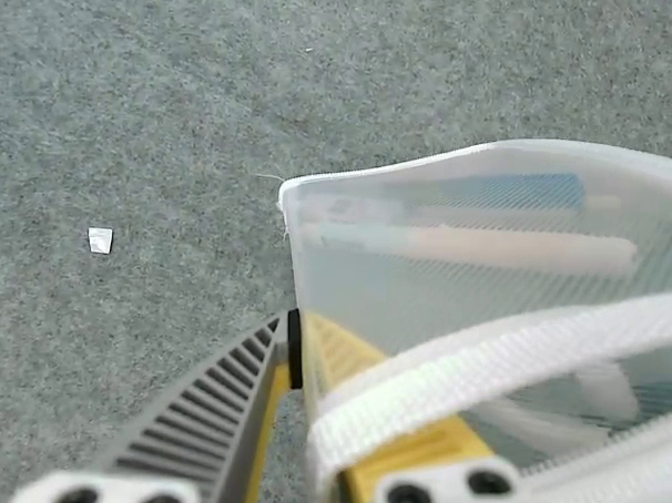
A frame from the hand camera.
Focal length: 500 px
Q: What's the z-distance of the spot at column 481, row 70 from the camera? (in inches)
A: 13.5
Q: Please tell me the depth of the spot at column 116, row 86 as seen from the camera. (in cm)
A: 30.6
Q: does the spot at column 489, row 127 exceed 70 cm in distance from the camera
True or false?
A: false
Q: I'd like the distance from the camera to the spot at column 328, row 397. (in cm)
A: 7.2
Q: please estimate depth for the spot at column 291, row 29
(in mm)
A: 328
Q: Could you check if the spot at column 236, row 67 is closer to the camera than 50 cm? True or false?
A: true
